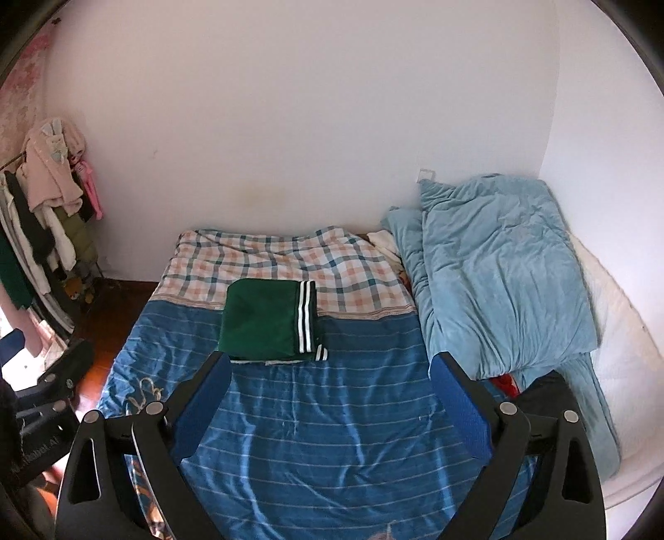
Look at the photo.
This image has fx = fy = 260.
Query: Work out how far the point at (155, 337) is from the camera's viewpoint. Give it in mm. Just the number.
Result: 939
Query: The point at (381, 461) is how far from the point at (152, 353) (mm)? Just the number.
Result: 1004
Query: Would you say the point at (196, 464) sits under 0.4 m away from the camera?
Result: No
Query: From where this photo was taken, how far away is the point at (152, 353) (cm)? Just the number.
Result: 87.6
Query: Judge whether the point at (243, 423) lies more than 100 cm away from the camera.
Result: No
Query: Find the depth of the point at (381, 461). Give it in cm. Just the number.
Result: 69.4
